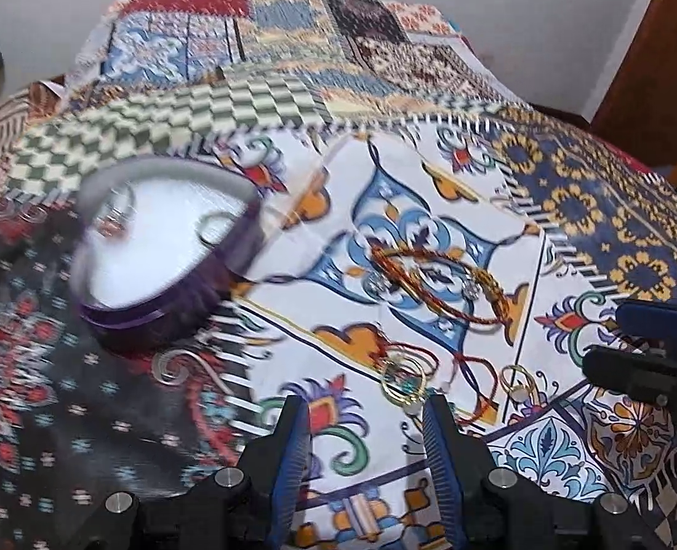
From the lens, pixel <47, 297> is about 6.1 inches away.
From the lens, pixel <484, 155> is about 9.9 inches away.
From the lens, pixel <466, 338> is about 6.9 inches away.
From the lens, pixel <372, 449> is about 5.3 inches away.
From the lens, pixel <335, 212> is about 8.1 inches away.
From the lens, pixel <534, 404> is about 6.0 inches away.
